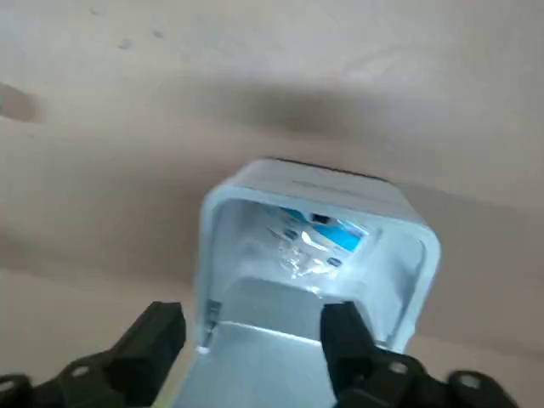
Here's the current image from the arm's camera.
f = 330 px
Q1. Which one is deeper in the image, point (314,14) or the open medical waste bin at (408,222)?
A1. point (314,14)

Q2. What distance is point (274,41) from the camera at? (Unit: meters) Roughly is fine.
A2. approximately 0.27 m

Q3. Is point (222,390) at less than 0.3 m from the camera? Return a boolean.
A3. true

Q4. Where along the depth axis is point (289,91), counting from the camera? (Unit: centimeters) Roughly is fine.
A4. approximately 28 cm

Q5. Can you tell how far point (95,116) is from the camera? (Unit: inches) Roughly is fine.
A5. approximately 12 in

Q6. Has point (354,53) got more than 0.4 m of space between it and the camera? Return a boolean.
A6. false

